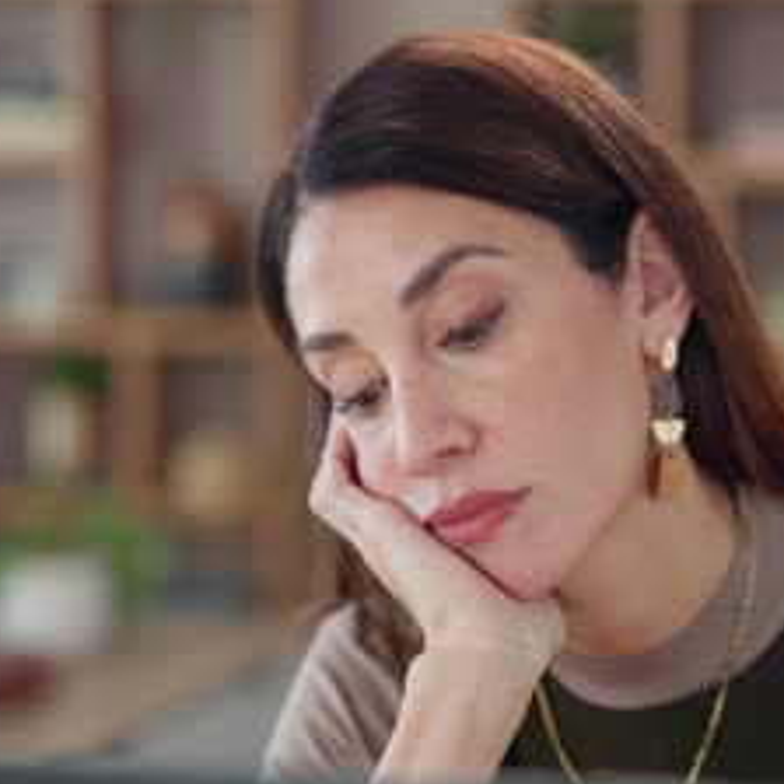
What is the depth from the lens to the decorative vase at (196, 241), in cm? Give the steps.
Edges: (202, 179), (202, 305)
True size across the view ≈ 29.3 cm
Size in the image = 305 - 179 = 126 px
Focal length ≈ 2370 px
Distance from the camera = focal length * true size / size in the image = 2370 * 29.3 / 126 = 551.1 cm
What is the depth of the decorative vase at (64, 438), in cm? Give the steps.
Edges: (60, 383), (60, 482)
True size across the view ≈ 23.6 cm
Size in the image = 482 - 383 = 99 px
Distance from the camera = focal length * true size / size in the image = 2370 * 23.6 / 99 = 565.0 cm
